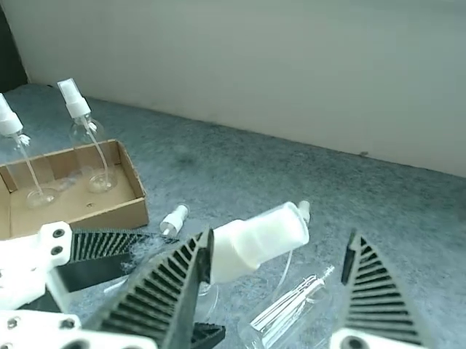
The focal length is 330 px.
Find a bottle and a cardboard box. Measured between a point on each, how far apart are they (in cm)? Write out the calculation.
Bottle: pixel (86, 131), depth ≈ 39.8 cm
Cardboard box: pixel (120, 207), depth ≈ 36.3 cm
Gap in the image plane ≈ 10.4 cm
Depth gap = 39.8 - 36.3 = 3.5 cm
Total distance = √(gap in the image plane² + depth gap²) = √(10.4² + 3.5²) = 11.0 cm
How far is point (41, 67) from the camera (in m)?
0.69
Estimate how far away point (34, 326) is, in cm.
12.2
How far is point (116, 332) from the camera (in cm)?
7.5
